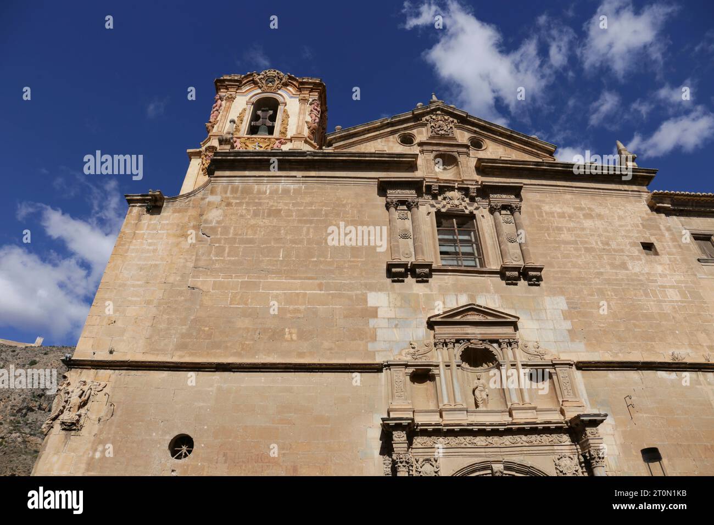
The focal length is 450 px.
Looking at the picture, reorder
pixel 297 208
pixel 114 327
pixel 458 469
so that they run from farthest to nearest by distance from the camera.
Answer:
pixel 297 208, pixel 114 327, pixel 458 469

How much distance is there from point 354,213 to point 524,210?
5.10 m

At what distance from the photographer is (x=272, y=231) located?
12.3 m

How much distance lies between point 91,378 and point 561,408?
10.4 m

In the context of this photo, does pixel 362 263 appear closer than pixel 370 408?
No

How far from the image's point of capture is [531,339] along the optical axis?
10852mm

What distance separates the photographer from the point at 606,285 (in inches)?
472

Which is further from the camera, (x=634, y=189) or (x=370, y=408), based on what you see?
(x=634, y=189)

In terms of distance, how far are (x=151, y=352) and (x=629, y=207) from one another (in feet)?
46.5

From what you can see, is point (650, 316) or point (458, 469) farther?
point (650, 316)

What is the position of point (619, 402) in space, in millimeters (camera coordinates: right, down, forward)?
(5967, 3174, 10156)

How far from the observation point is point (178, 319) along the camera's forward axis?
35.3 feet

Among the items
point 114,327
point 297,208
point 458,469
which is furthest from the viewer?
point 297,208

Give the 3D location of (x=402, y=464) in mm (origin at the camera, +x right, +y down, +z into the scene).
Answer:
(901, 3977, 8789)

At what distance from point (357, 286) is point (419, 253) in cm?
193

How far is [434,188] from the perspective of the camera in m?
13.3

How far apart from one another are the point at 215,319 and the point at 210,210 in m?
3.62

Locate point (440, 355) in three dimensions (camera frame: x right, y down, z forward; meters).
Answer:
(1.95, 2.17, 10.41)

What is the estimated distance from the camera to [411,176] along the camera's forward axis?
1341cm

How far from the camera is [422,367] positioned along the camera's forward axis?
10242mm

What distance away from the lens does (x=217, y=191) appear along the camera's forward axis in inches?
518

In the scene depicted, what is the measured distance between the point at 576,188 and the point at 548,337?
5.69 metres

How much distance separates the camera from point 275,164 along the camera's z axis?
13625mm
